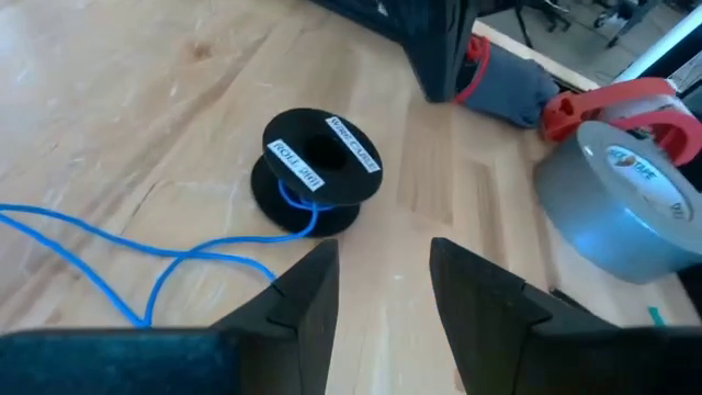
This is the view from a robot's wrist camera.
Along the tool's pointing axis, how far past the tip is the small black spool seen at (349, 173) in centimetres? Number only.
8.6

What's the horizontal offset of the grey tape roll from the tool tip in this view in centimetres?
right: 18.4

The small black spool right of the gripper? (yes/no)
no

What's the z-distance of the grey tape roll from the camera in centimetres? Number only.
25.1

